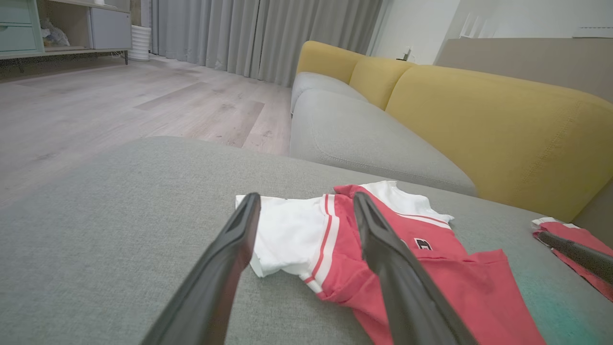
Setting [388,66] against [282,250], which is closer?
[282,250]

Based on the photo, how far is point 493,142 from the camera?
0.755 metres

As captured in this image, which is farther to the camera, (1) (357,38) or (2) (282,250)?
(1) (357,38)

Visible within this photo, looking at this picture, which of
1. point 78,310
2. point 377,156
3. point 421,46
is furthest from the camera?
point 421,46

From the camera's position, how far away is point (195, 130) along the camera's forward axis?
135.6 centimetres

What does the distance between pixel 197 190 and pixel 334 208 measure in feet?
0.579

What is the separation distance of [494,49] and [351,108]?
853 millimetres

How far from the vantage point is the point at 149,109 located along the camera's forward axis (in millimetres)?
1456

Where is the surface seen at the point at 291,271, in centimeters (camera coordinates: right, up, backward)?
(-1.4, -8.0, -20.9)

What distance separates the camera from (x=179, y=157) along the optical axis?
1.203ft

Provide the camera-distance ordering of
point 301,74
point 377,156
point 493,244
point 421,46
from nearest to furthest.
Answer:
point 493,244 → point 377,156 → point 421,46 → point 301,74

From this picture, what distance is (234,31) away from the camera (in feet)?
10.266

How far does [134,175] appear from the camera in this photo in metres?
0.301

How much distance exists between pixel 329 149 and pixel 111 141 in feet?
3.404

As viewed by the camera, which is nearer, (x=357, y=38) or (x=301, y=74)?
(x=301, y=74)

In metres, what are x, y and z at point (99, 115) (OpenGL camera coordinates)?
(-1.125, 0.364, -1.223)

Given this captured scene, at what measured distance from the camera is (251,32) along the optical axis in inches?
123.99

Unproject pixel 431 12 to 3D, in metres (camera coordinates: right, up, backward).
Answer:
(1.001, 1.377, -1.837)

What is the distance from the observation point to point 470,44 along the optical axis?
1380 mm

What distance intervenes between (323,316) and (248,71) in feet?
12.281

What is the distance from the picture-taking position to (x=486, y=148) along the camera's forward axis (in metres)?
0.777

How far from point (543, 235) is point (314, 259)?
0.433 metres

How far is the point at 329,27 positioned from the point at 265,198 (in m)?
3.632
